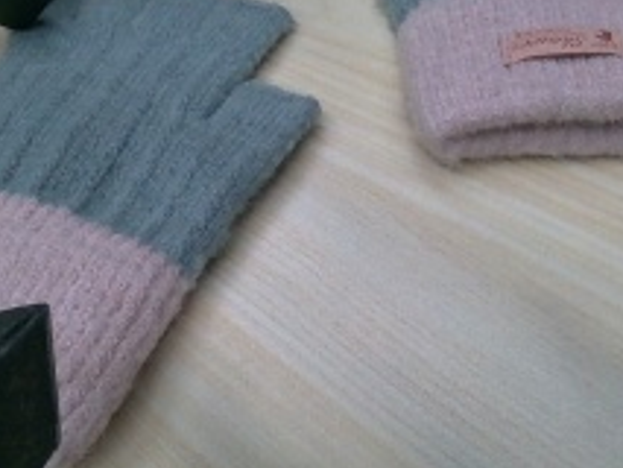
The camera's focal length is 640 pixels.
Is pixel [571, 241] nearer to the point the photo was taken from than pixel [45, 422]? -> No.
How far from the camera would you say pixel [115, 57] is? -> Approximately 0.201 m.
Guess how far pixel [83, 106] is from the lens. -> Approximately 0.191 m.
At what distance from the camera does pixel [367, 323] appear? -> Approximately 0.150 m.
Checking: how far is pixel [507, 57] from my camera right now? -> Approximately 0.167 m.
How far into the scene is pixel [185, 206], counting from the camera? -> Approximately 0.166 m.
